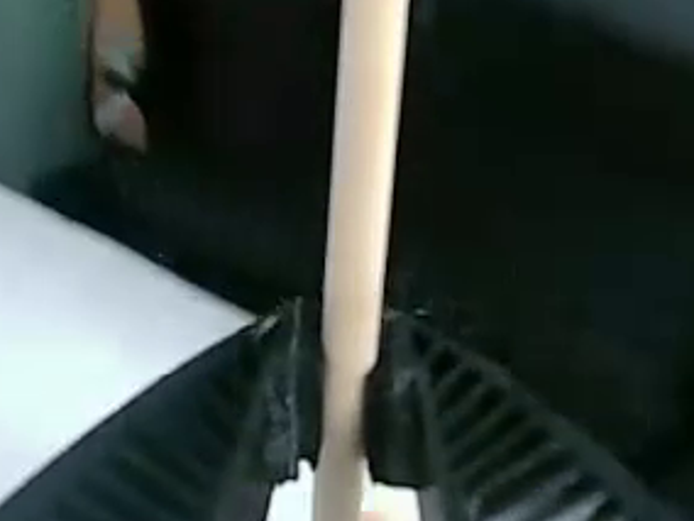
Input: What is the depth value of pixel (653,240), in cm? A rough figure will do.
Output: 49
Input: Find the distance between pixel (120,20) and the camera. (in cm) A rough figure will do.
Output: 110
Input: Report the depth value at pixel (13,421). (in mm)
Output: 413
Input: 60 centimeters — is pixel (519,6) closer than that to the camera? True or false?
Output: true
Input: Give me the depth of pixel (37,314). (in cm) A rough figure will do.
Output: 45
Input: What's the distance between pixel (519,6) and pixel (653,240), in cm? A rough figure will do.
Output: 13
